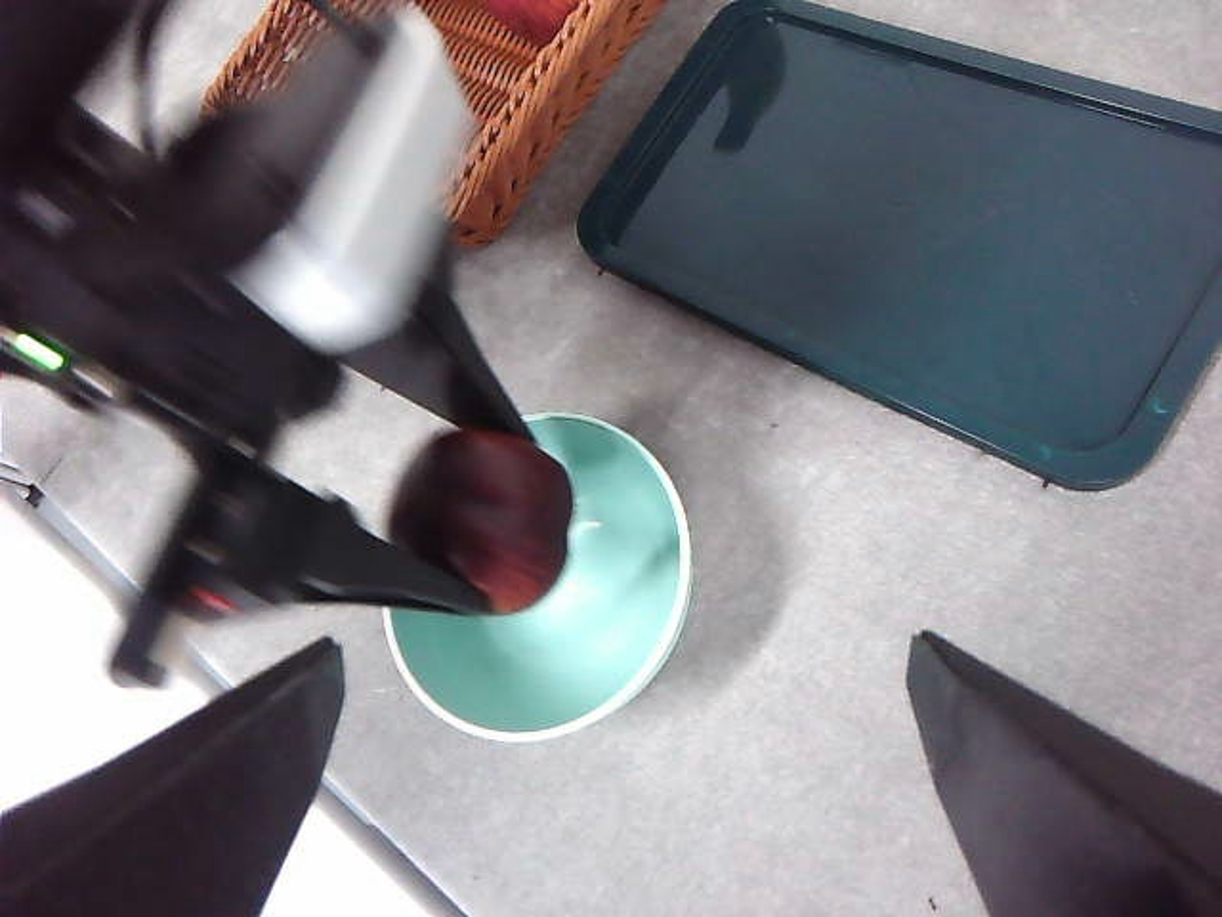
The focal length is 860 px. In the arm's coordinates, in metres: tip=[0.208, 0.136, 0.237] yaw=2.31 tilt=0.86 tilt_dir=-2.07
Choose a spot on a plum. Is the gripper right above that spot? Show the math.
Plum: pixel (487, 518)
Going straight down, the gripper lands at: (834, 780)
Gap right in the picture ≈ -0.071 m
Gap up in the picture ≈ 0.058 m
Picture right, in the arm's axes = (cos(yaw), sin(yaw)) = (cos(2.31), sin(2.31)) = (-0.674, 0.739)
Picture up, in the arm's axes = (-sin(yaw), cos(yaw)) = (-0.739, -0.674)
Move = gap right × picture right + gap up × picture up = -0.071 × (-0.674, 0.739) + 0.058 × (-0.739, -0.674) = (0.005, -0.092) m
Goal = tip + move = (0.208, 0.136) + (0.005, -0.092) = (0.213, 0.044) m
Distance to move = √(0.005² + (-0.092)²) = 0.092 m
Lined up (within 0.02 m)? 0.092 ≥ 0.02, so no
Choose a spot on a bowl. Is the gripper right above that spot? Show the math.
Bowl: pixel (594, 633)
Going straight down, the gripper lands at: (834, 780)
Gap right in the picture ≈ -0.090 m
Gap up in the picture ≈ 0.056 m
Picture right, in the arm's axes = (cos(yaw), sin(yaw)) = (cos(2.31), sin(2.31)) = (-0.674, 0.739)
Picture up, in the arm's axes = (-sin(yaw), cos(yaw)) = (-0.739, -0.674)
Move = gap right × picture right + gap up × picture up = -0.090 × (-0.674, 0.739) + 0.056 × (-0.739, -0.674) = (0.019, -0.104) m
Goal = tip + move = (0.208, 0.136) + (0.019, -0.104) = (0.227, 0.032) m
Distance to move = √(0.019² + (-0.104)²) = 0.106 m
Lined up (within 0.02 m)? 0.106 ≥ 0.02, so no
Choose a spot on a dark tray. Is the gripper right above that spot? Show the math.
Dark tray: pixel (917, 230)
Going straight down, the gripper lands at: (834, 780)
Gap right in the picture ≈ 0.056 m
Gap up in the picture ≈ 0.217 m
Picture right, in the arm's axes = (cos(yaw), sin(yaw)) = (cos(2.31), sin(2.31)) = (-0.674, 0.739)
Picture up, in the arm's axes = (-sin(yaw), cos(yaw)) = (-0.739, -0.674)
Move = gap right × picture right + gap up × picture up = 0.056 × (-0.674, 0.739) + 0.217 × (-0.739, -0.674) = (-0.198, -0.105) m
Goal = tip + move = (0.208, 0.136) + (-0.198, -0.105) = (0.010, 0.031) m
Distance to move = √((-0.198)² + (-0.105)²) = 0.224 m
Lined up (within 0.02 m)? 0.224 ≥ 0.02, so no
